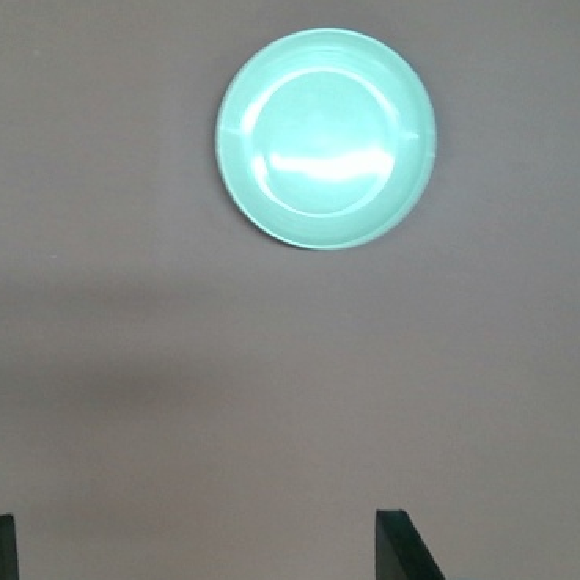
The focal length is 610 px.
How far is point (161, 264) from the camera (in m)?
0.588
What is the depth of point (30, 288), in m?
0.590
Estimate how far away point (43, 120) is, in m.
0.569
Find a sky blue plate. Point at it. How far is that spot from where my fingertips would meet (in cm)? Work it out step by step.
Where the fingertips would meet: at (196, 522), depth ~ 16.4 cm
Sky blue plate: at (324, 132), depth ~ 56.7 cm
Forward = object depth - fingertip depth = 56.7 - 16.4 = 40.3 cm
Right of the fingertips ~ 9.3 cm
Down from the fingertips ~ -21.7 cm
Straight-line distance = sqrt(forward**2 + right**2 + down**2) = sqrt(40.3**2 + 9.3**2 + (-21.7)**2) = 46.7 cm
